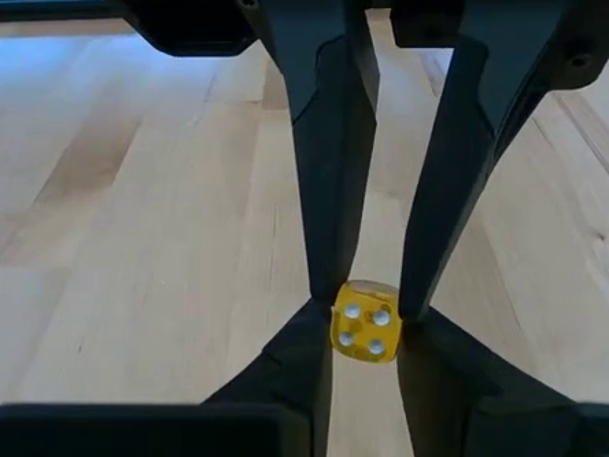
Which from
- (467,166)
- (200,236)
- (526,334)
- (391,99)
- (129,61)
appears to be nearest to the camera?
(467,166)

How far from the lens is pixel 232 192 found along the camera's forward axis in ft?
1.018

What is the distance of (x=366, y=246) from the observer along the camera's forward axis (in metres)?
0.274

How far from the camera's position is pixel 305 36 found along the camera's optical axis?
9.7 centimetres

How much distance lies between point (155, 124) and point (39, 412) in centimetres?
36.5

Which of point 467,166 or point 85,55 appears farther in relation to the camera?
point 85,55

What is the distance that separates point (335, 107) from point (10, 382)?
0.215m

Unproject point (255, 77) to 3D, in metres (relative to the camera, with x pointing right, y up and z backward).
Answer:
(-0.046, 0.144, -0.427)

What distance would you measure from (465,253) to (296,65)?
0.206 meters

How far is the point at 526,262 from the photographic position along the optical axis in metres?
0.265

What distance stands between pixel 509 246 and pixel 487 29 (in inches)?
8.44

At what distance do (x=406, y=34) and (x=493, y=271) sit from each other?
0.174 metres

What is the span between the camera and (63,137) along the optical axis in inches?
14.08

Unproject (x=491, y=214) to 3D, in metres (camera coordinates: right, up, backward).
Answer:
(0.125, 0.009, -0.294)

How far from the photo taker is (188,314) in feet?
0.790

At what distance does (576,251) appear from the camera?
0.271 metres

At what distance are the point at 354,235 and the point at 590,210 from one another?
0.264 m

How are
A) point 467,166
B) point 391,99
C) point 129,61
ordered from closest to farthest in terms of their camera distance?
point 467,166, point 391,99, point 129,61

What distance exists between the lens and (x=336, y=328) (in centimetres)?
9.7

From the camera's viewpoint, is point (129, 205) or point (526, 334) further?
point (129, 205)

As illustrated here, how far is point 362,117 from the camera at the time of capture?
0.106 metres

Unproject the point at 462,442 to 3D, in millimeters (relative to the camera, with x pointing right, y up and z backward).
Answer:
(22, -29, -59)
